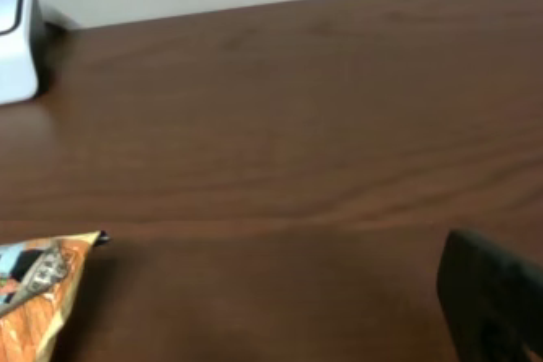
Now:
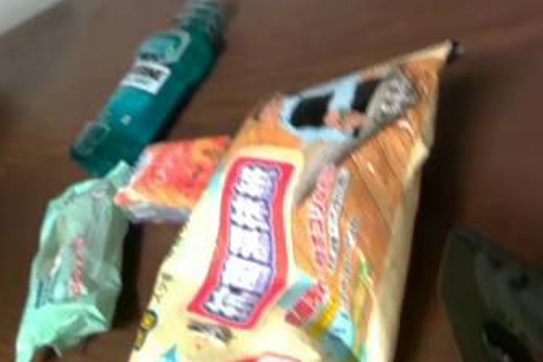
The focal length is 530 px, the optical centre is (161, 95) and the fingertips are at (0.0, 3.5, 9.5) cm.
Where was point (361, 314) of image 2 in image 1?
out of view
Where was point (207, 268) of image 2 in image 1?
out of view
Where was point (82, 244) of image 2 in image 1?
out of view
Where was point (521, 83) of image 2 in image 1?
[145, 271]
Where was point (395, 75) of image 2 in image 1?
[53, 250]
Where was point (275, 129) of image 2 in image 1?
out of view
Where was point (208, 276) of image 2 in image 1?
out of view
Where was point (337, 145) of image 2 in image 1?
out of view
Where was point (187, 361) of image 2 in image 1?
out of view
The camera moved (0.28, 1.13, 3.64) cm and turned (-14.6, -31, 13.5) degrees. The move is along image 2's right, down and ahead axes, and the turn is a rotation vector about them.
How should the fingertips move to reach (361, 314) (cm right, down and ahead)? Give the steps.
Match in image 1: out of view, so can't triangulate
Estimated depth ≈ 19.7 cm
Right of the camera = (x − centre x) × depth ÷ focal length = (361 − 161) × 19.7 ÷ 530 = 7.4 cm
Down from the camera = (y − centre y) × depth ÷ focal length = (314 − 95) × 19.7 ÷ 530 = 8.1 cm
Offset = (right, down, depth) − fingertips = (7.4, 8.1, 19.7) − (0.0, 3.5, 9.5) = (7.4, 4.6, 10.2) cm
If I closed now, would that point be between the fingertips? no
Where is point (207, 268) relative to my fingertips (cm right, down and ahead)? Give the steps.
Match in image 1: out of view, so can't triangulate
Estimated depth ≈ 25.9 cm
Right of the camera = (x − centre x) × depth ÷ focal length = (207 − 161) × 25.9 ÷ 530 = 2.2 cm
Down from the camera = (y − centre y) × depth ÷ focal length = (268 − 95) × 25.9 ÷ 530 = 8.5 cm
Offset = (right, down, depth) − fingertips = (2.2, 8.5, 25.9) − (0.0, 3.5, 9.5) = (2.2, 5.0, 16.4) cm
If I closed now, would that point be between the fingertips? no
